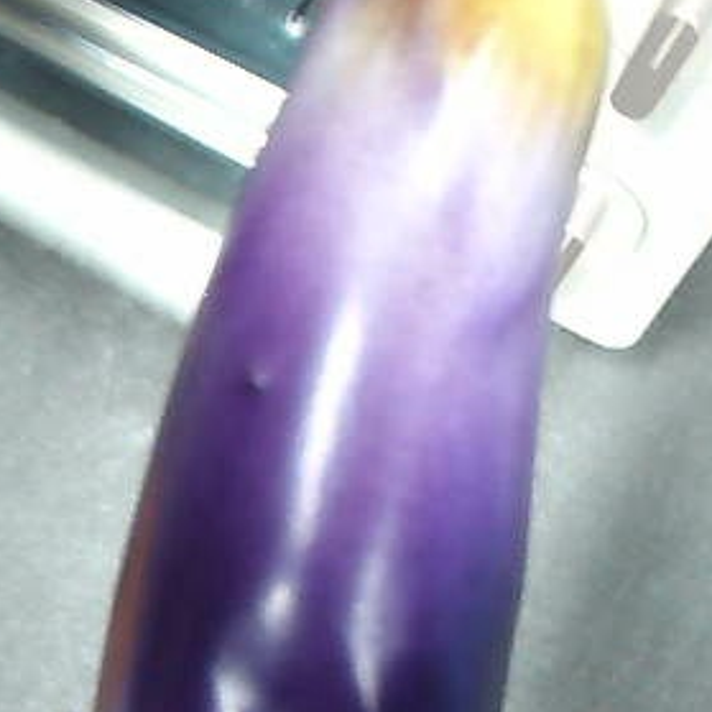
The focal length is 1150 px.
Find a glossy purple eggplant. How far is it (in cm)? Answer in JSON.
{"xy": [348, 506], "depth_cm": 8.3}
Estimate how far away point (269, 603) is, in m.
0.082
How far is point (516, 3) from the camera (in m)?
0.092
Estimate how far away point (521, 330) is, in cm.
8.9
